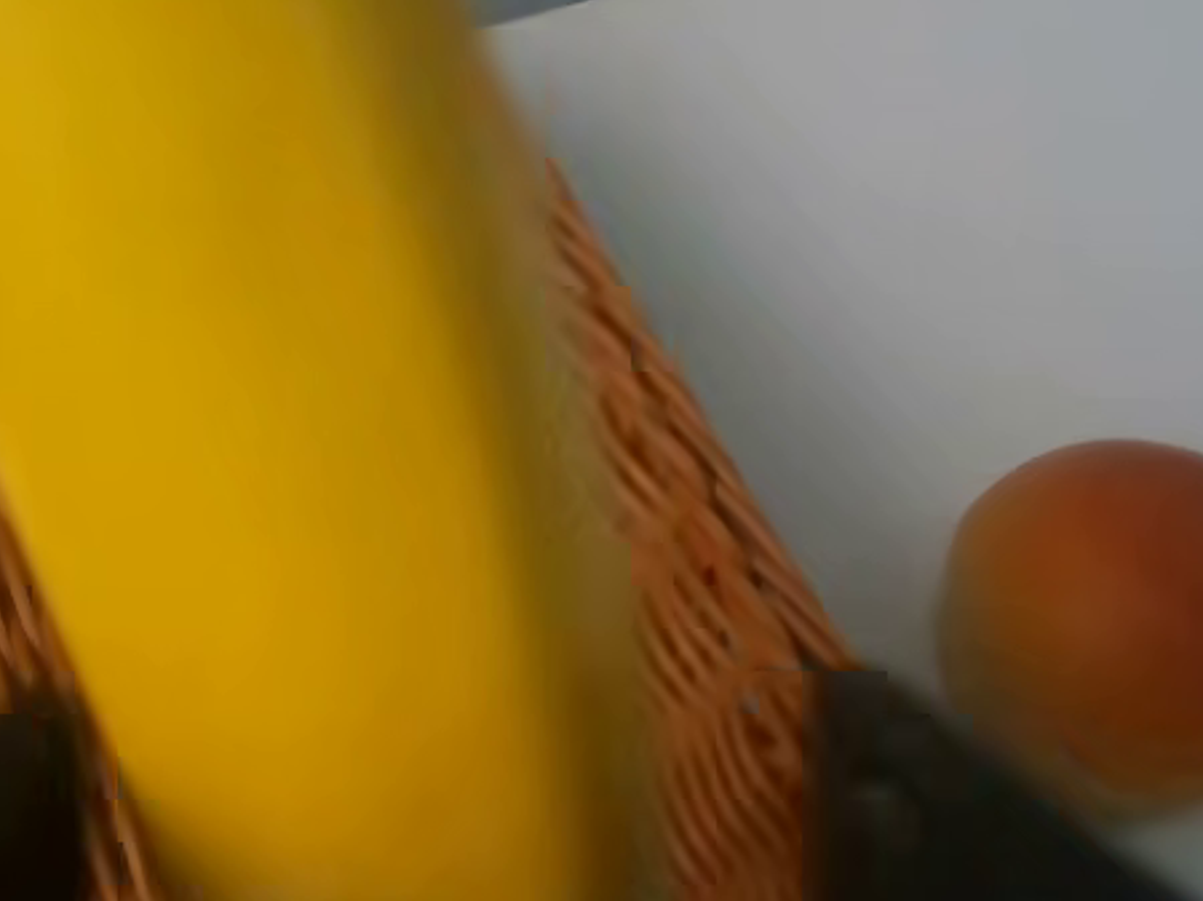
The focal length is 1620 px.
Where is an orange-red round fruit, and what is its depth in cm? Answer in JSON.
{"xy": [1084, 616], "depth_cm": 27.3}
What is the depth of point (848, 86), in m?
0.39
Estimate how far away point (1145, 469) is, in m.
0.28
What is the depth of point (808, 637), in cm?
23.4
